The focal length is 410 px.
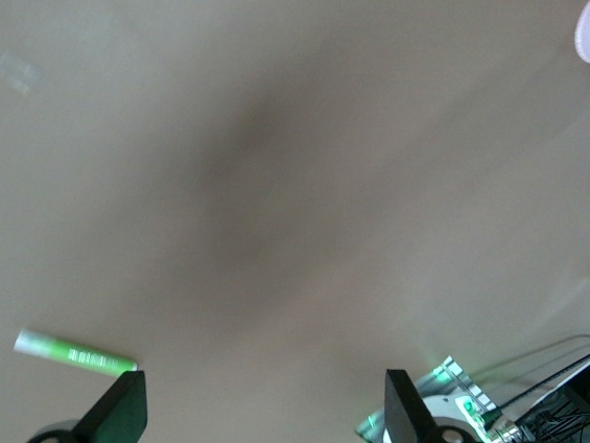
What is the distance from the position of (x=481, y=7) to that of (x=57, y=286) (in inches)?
20.71

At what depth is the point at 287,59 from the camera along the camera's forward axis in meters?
0.39

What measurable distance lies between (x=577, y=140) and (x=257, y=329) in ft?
1.54

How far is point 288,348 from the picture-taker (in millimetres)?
535

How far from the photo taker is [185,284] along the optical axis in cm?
45.9

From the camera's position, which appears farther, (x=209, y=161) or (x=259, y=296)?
(x=259, y=296)

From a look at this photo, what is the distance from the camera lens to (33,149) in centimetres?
36.4

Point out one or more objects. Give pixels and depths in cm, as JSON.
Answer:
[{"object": "green pen", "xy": [73, 353], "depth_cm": 45.7}]

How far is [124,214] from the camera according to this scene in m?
0.41

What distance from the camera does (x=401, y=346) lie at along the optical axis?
0.59 meters

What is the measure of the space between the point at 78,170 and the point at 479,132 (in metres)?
0.43

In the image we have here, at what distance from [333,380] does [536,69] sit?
1.550 ft

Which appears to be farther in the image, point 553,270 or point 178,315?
point 553,270

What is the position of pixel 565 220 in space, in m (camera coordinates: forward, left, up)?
(0.563, -0.377, 0.001)

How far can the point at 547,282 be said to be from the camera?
60.7 centimetres

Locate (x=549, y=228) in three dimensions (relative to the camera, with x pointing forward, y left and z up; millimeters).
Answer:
(561, -354, -9)

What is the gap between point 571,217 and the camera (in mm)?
564
